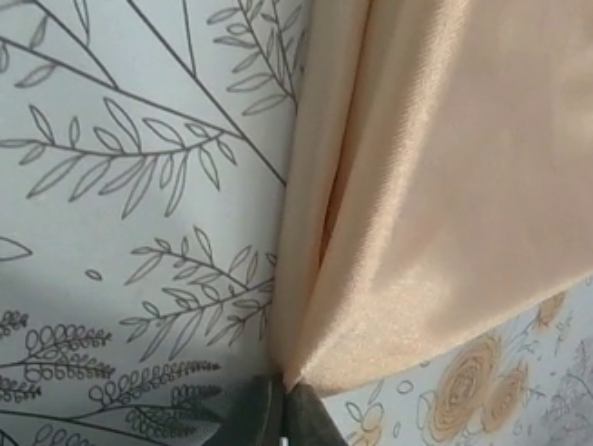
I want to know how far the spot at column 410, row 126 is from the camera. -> 129 mm
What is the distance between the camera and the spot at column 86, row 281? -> 107 mm
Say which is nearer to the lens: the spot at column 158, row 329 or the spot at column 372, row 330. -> The spot at column 158, row 329
